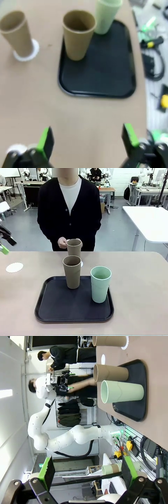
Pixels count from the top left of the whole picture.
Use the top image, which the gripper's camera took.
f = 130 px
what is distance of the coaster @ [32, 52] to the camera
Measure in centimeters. 42 centimeters
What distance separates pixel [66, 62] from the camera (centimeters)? 42 centimeters
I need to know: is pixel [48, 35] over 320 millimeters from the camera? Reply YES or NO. YES
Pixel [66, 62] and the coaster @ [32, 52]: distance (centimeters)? 13 centimeters
